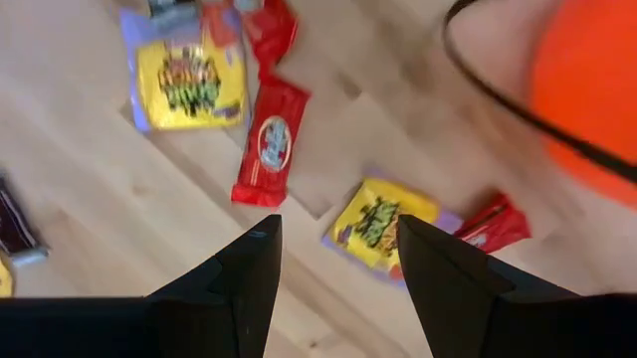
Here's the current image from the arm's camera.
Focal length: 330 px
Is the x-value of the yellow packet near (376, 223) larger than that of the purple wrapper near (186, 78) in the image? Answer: yes
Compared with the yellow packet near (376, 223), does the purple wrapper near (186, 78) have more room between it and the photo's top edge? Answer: no
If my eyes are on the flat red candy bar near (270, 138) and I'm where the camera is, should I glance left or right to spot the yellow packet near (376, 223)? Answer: right
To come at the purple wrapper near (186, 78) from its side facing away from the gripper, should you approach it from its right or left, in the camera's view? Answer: left
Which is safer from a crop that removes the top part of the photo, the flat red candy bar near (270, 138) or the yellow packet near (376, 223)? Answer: the yellow packet
